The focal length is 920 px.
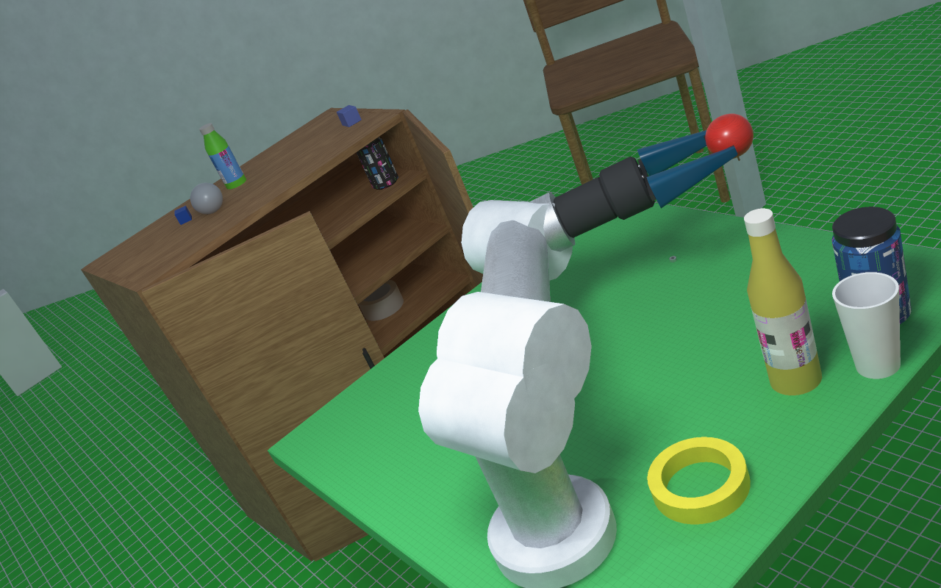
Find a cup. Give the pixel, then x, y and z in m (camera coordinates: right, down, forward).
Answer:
[870,323], at (0.437, 0.032, 1.008)

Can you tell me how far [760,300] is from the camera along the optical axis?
102.4 cm

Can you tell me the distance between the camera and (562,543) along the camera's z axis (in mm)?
974

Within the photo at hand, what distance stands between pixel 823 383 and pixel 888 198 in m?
1.621

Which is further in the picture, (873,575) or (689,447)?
(873,575)

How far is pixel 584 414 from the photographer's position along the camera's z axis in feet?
3.899

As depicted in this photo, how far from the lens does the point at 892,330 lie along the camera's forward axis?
1.019 metres

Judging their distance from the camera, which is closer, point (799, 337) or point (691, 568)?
point (691, 568)

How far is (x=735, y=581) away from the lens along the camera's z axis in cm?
90.3

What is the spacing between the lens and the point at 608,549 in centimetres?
98.0

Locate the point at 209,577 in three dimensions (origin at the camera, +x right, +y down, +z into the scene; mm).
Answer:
(-620, 674, 2197)

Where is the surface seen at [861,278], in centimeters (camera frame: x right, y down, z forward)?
(44.5, -1.7, 104.9)

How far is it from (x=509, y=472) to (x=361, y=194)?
1344 millimetres

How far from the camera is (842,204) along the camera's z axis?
8.358 ft

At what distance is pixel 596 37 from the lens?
350.2 cm

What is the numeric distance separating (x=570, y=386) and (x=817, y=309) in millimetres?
451

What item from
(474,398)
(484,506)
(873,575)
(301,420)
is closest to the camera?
(474,398)

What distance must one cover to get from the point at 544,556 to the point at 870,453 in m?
1.090
